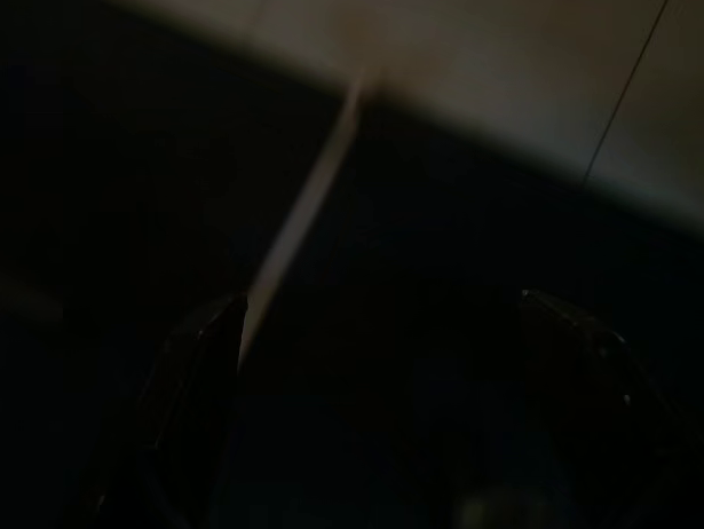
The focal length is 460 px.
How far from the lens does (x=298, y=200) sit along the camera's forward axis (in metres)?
0.675

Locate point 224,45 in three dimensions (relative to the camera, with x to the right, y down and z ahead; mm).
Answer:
(-201, -349, 729)

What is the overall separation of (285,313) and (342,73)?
369mm

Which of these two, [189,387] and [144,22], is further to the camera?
[144,22]

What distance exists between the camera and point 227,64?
28.45 inches

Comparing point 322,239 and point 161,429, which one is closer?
point 161,429

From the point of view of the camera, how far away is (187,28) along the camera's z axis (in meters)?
0.741

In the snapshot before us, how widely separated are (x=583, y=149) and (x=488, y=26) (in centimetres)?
23.9

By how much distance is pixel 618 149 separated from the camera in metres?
0.646

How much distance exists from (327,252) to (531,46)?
0.440 metres

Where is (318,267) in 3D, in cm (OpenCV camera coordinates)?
(-4.7, 0.4, 66.0)

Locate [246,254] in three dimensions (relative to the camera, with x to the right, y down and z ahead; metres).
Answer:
(-0.153, -0.015, 0.673)

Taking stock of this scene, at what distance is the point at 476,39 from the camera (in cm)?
69.7

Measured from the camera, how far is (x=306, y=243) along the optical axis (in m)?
0.666

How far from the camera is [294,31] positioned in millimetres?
716

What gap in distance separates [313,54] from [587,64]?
0.413 metres

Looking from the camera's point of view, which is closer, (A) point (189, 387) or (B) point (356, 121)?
(A) point (189, 387)

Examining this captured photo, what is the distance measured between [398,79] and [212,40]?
1.009 feet

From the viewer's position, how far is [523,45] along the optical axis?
0.692 metres

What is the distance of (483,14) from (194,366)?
78.0 cm

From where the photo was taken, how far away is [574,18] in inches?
27.13
